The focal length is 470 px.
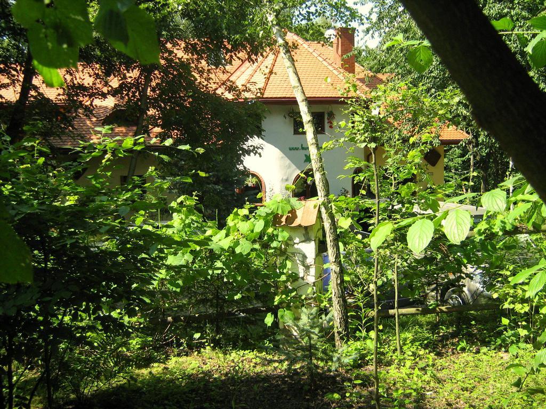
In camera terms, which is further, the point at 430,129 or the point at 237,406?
the point at 430,129

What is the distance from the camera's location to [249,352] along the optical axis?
16.3 feet

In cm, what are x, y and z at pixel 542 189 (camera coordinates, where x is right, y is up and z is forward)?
(48, 3, 85)

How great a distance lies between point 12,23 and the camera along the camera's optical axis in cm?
838

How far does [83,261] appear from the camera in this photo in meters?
2.98

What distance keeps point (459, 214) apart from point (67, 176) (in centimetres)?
274

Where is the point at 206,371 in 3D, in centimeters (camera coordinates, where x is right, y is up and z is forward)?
(-63, -158, 445)

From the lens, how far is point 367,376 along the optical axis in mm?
4289

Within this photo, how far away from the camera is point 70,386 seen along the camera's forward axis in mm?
3783

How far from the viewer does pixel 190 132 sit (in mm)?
10922

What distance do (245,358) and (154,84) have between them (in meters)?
8.23

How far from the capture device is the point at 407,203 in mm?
4734

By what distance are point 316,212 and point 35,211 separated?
314 cm

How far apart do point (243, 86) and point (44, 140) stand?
196 inches

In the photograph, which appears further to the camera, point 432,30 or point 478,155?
point 478,155

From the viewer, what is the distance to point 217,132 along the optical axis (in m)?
11.3

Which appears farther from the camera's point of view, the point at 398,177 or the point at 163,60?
the point at 163,60

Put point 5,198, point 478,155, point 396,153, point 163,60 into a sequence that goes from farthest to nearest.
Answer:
point 478,155 → point 163,60 → point 396,153 → point 5,198

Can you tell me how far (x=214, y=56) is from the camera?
37.8ft

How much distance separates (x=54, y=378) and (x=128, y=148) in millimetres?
1799

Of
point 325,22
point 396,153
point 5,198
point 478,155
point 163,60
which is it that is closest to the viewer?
point 5,198

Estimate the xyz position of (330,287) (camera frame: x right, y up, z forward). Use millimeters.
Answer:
(617, -893, 5090)

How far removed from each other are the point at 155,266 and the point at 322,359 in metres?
1.87
